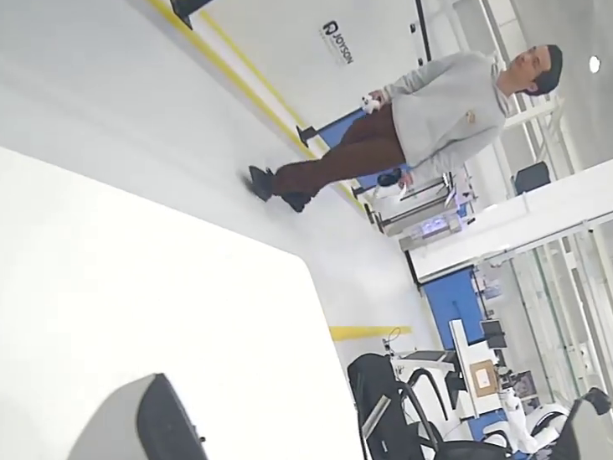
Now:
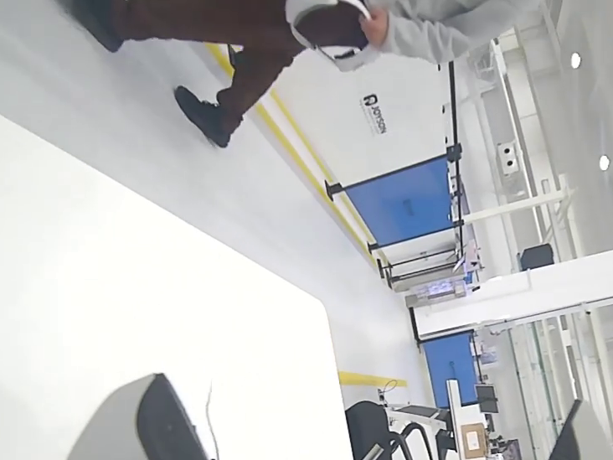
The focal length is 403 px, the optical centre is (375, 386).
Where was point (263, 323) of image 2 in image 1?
[239, 293]
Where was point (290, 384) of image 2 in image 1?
[278, 351]
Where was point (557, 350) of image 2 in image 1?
[562, 275]
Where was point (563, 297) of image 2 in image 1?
[563, 218]
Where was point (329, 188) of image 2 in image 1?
[302, 134]
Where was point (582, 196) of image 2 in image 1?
[574, 104]
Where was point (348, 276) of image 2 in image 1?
[336, 226]
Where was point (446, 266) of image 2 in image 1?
[437, 201]
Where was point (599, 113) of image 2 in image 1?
[582, 9]
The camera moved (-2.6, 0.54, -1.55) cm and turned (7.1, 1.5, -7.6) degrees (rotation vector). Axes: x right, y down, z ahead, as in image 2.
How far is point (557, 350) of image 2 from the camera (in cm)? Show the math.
In image 1: (562, 275)
Lens distortion: small
With the camera's turn undone = (562, 275) rotated by (-7.1, -1.5, 7.6) degrees = (555, 352)
Shift in x = 555 - 557 = -2 px, too small to triangulate
Depth ~ 579.2 cm
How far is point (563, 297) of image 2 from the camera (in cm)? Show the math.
In image 1: (563, 218)
Lens distortion: small
With the camera's turn undone = (563, 218) rotated by (-7.1, -1.5, 7.6) degrees = (560, 299)
Shift in x = 560 - 563 = -3 px, too small to triangulate
Depth ~ 416.7 cm
